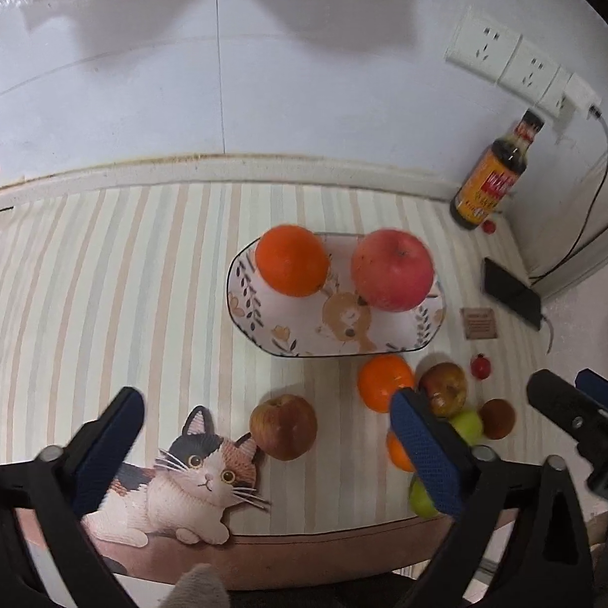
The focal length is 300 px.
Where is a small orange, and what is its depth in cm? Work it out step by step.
Position in the image: (292, 260)
Opposite edges: (276, 226), (308, 295)
Span in the image = sqrt((308 - 276)**2 + (295 - 226)**2) = 76 px
Physical span ~ 8.0 cm
Distance from the camera = focal length * physical span / span in the image = 300 * 8.0 / 76 = 31.6 cm
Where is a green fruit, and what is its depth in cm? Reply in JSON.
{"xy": [421, 504], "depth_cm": 23.9}
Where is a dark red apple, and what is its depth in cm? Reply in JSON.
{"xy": [283, 425], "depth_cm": 25.6}
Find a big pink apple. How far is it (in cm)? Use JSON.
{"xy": [391, 262], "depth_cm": 29.4}
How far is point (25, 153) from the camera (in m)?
0.328
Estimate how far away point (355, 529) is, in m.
0.258
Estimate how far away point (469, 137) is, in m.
0.325
